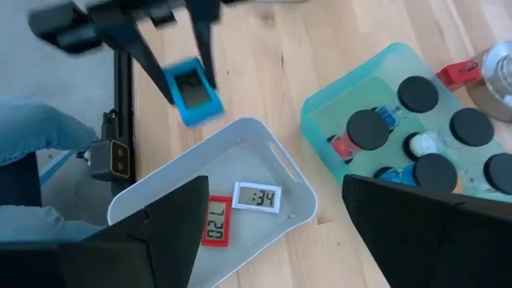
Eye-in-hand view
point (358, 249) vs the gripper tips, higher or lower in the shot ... lower
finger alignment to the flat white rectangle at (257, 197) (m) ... 0.01 to the left, then 0.13 down
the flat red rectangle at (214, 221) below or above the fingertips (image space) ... below
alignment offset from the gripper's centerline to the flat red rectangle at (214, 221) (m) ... 0.06 to the left, then 0.16 down
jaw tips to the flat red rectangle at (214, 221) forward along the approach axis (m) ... 0.18
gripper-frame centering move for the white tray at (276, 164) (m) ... 0.02 to the right, then 0.09 down
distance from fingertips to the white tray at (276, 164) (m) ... 0.23
